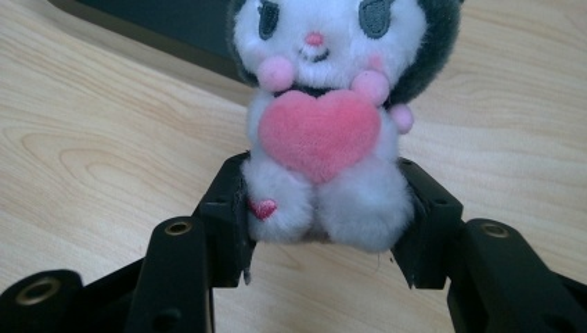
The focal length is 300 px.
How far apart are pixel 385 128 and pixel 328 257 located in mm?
124

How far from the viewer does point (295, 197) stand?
0.236 feet

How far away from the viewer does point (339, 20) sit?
0.07m

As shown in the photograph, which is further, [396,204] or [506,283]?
[396,204]

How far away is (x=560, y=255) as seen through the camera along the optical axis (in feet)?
0.59

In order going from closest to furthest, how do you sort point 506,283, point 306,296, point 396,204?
1. point 506,283
2. point 396,204
3. point 306,296

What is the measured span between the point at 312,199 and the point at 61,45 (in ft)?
0.80

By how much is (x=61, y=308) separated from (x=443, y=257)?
8.3 cm

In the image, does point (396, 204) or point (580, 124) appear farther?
point (580, 124)

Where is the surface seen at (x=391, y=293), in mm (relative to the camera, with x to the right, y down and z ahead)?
(59, 75, 177)

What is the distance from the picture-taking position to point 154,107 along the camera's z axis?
0.669 ft

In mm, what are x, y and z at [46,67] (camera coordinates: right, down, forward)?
(-175, -71, 212)

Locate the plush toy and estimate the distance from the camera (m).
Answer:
(326, 118), 0.068 m

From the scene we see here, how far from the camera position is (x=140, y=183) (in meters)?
0.19

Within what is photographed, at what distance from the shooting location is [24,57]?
214 millimetres

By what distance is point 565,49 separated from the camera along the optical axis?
0.21 metres

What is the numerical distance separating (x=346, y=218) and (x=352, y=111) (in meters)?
0.03

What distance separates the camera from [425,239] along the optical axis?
0.08 meters
